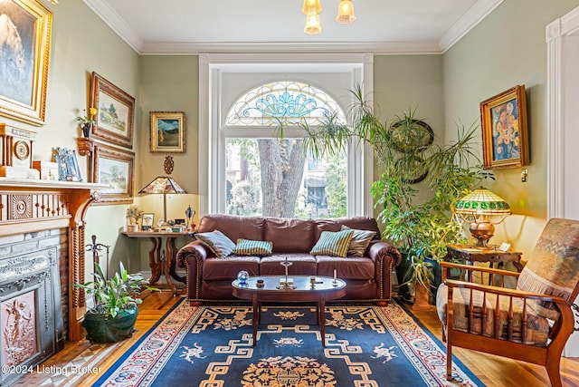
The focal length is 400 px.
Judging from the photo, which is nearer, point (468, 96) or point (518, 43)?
point (518, 43)

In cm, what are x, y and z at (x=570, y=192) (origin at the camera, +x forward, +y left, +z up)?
(291, -203, 1)

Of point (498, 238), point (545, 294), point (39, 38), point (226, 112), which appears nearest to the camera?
point (545, 294)

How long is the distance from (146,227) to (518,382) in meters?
3.95

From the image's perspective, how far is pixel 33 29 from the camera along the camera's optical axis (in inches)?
115

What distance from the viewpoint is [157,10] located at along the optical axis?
414 centimetres

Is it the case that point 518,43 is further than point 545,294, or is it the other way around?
point 518,43

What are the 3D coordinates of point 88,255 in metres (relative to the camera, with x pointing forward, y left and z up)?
(3.81, 1.91, -0.58)

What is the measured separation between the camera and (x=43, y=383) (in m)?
2.47

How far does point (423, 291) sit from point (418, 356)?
128 cm

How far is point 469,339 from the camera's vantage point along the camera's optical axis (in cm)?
254

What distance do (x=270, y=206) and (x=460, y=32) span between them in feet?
10.1

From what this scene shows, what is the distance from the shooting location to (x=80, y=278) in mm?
3275

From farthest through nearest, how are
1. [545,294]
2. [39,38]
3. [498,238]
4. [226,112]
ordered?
1. [226,112]
2. [498,238]
3. [39,38]
4. [545,294]

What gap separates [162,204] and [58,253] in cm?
204

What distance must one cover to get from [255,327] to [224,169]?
108 inches

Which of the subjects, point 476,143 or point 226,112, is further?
point 226,112

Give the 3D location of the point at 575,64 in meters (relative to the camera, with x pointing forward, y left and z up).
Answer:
(2.93, -2.08, 0.93)

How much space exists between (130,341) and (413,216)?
9.49 ft

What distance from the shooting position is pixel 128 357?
2.88 meters

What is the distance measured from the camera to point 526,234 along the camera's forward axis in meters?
3.36

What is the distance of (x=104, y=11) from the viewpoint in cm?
402

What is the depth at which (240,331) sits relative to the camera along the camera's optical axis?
134 inches
